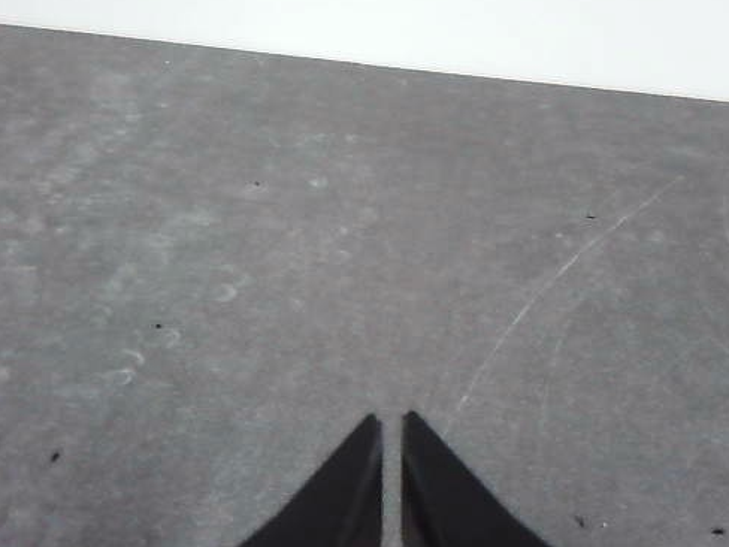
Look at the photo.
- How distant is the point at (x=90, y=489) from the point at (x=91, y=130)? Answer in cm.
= 32.8
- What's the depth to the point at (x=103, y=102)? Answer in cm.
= 54.6
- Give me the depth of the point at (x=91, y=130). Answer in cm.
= 50.1
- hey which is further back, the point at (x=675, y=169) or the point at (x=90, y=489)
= point at (x=675, y=169)
